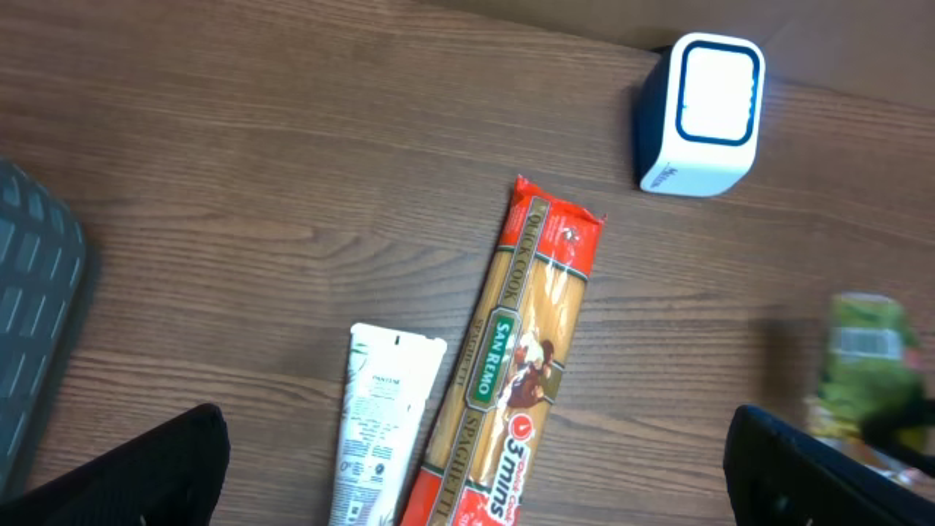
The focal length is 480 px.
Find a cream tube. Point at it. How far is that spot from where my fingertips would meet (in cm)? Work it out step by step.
Where the fingertips would meet: pixel (465, 432), depth ≈ 9.5 cm
Cream tube: pixel (395, 360), depth ≈ 36.9 cm
Ahead = object depth − fingertip depth = 36.9 − 9.5 = 27.4 cm
Right of the fingertips ≈ -5.8 cm
Down from the fingertips ≈ 4.1 cm
Distance = √(ahead² + right² + down²) = √(27.4² + (-5.8)² + 4.1²) = 28.3 cm
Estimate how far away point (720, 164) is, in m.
0.411
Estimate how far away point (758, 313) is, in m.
0.444
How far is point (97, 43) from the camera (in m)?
0.420
